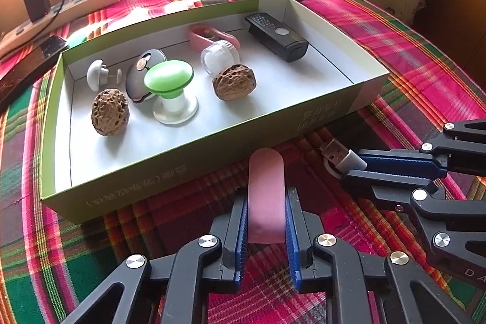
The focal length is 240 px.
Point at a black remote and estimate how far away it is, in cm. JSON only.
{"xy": [276, 36], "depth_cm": 19.6}
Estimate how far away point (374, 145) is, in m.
0.17
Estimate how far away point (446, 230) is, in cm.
7.6
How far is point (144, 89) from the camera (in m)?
0.15
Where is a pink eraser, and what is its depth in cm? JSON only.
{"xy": [265, 172], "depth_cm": 11.6}
